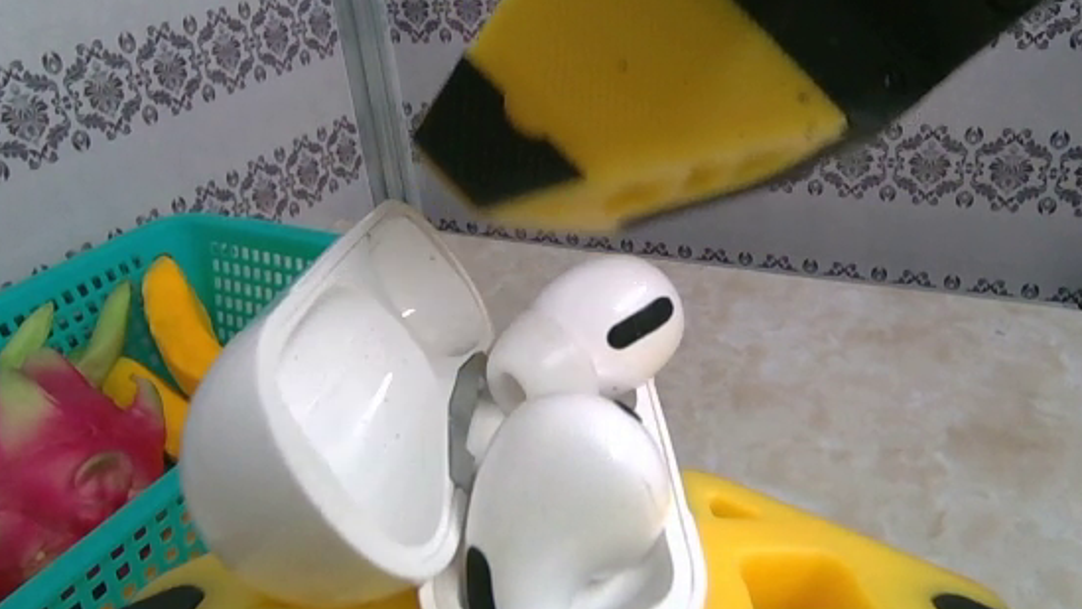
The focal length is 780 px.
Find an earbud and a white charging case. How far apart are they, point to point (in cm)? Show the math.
Earbud: pixel (570, 497), depth ≈ 5.3 cm
White charging case: pixel (322, 495), depth ≈ 4.7 cm
Offset across the image ≈ 1.5 cm
Depth offset = 5.3 − 4.7 = 0.6 cm
Distance = √(offset across the image² + depth offset²) = √(1.5² + 0.6²) = 1.6 cm
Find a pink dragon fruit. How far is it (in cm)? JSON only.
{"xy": [54, 456], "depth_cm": 35.7}
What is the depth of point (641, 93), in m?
0.108
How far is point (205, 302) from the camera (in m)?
0.581
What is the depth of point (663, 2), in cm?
11.5
